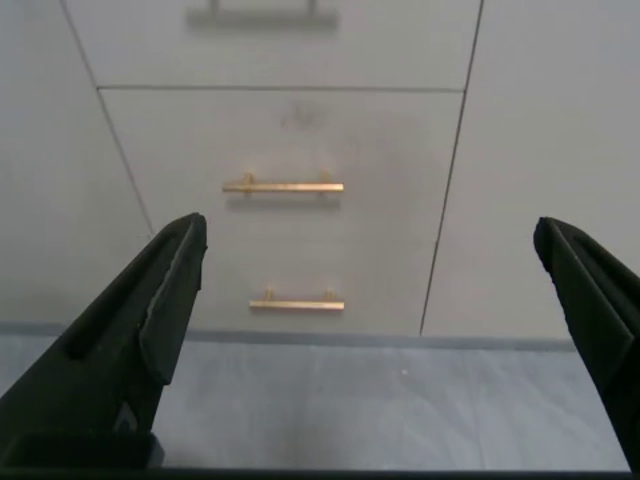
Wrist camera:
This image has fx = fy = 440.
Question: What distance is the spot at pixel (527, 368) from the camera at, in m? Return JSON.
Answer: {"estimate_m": 0.781}

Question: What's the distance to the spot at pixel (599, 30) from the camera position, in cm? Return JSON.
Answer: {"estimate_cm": 41.2}

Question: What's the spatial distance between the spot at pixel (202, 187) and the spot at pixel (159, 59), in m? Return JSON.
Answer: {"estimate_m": 0.166}

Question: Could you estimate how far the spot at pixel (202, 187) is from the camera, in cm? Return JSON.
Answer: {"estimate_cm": 57.3}

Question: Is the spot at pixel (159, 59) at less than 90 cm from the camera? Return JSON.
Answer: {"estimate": true}

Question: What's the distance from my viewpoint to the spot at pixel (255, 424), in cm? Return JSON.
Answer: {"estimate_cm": 75.6}

